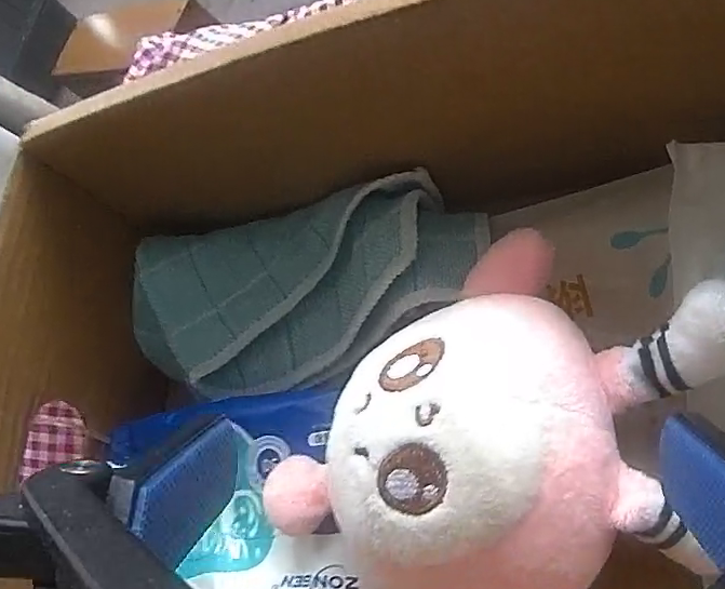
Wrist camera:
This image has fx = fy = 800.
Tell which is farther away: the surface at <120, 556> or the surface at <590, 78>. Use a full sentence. Depth comparison of the surface at <120, 556> and the surface at <590, 78>: the farther is the surface at <590, 78>.
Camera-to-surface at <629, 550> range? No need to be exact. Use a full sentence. The photo places the surface at <629, 550> at a depth of 239 mm.
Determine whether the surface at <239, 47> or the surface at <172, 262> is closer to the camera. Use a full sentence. Out of the surface at <239, 47> and the surface at <172, 262>, closest to the camera is the surface at <239, 47>.
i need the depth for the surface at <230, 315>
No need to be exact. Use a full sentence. Seen from the camera, the surface at <230, 315> lies at a depth of 328 mm.
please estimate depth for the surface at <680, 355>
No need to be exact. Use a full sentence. The surface at <680, 355> lies at roughly 207 mm from the camera.
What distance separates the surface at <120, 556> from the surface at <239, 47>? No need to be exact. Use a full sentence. Measured in 3D, the distance from the surface at <120, 556> to the surface at <239, 47> is 210 mm.
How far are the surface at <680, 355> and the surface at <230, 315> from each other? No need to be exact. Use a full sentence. The surface at <230, 315> lies at a distance from the surface at <680, 355> of about 185 mm.
